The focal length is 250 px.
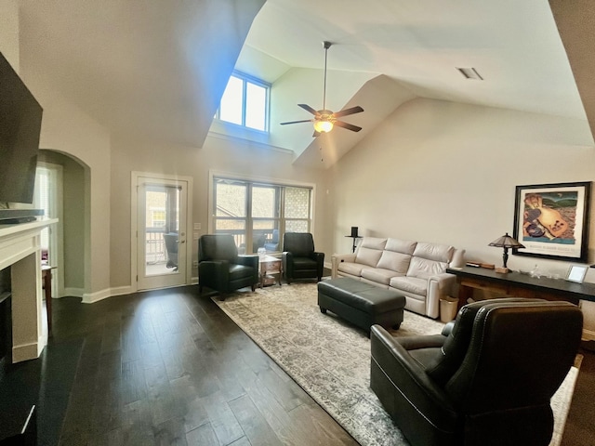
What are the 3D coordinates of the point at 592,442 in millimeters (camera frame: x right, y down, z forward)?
(1918, 1429, 1595)

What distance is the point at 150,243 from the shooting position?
14.3 feet

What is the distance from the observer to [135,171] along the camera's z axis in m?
4.11

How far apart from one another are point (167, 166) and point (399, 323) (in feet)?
14.7

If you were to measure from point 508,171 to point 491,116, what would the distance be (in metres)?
0.91

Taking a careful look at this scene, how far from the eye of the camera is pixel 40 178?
3.60m

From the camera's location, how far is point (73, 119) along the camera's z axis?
3256mm

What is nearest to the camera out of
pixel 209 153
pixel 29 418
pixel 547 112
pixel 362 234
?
pixel 29 418

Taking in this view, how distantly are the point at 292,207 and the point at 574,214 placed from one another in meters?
4.84

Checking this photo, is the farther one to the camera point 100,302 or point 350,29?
point 100,302

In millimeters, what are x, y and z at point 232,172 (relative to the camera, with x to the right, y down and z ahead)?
(-1354, -1062, 5145)

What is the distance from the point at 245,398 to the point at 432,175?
461 centimetres

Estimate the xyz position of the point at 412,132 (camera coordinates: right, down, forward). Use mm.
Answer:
(2304, -1819, 4926)

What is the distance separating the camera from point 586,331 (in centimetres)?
300

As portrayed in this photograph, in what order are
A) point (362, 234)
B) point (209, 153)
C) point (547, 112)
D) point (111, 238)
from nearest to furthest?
1. point (547, 112)
2. point (111, 238)
3. point (209, 153)
4. point (362, 234)

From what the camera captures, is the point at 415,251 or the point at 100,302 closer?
the point at 100,302

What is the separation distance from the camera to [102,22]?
7.72ft

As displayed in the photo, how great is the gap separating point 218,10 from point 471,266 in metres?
4.68

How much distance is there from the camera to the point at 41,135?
2.85 m

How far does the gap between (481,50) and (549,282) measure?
273 centimetres

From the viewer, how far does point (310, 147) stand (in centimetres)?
556

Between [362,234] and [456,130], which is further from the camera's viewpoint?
[362,234]

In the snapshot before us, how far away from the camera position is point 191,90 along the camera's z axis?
354 cm
